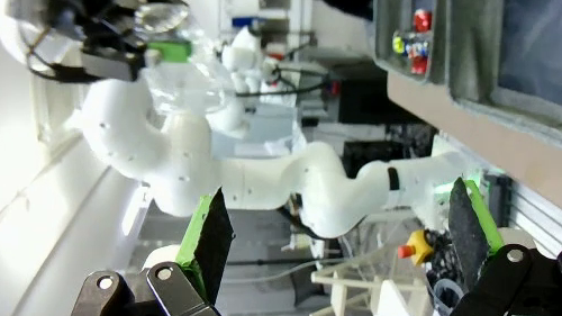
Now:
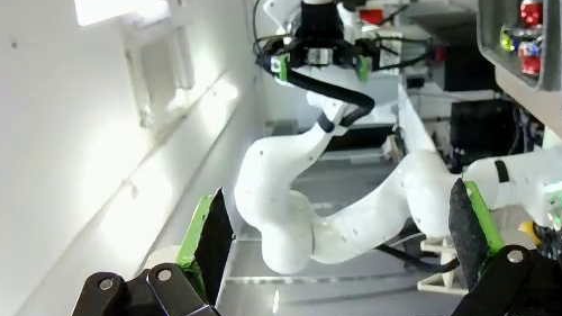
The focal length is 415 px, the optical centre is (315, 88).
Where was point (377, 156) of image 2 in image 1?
hidden
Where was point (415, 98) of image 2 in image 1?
[309, 134]
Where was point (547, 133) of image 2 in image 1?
[436, 142]
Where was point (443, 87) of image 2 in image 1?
[337, 119]
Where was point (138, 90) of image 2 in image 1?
[39, 102]
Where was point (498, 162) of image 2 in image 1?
[390, 169]
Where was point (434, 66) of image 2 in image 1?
[329, 100]
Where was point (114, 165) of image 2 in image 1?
[9, 174]
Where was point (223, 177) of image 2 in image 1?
[113, 205]
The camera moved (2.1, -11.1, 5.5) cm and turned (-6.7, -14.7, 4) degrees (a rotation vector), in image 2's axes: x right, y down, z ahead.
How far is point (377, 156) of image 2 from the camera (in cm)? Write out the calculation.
In image 1: hidden, so can't triangulate
Depth by eye ≈ 541.9 cm
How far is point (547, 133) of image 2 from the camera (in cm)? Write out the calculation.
In image 1: (436, 142)
Lens distortion: too large to triangulate
Depth by eye ≈ 89.6 cm
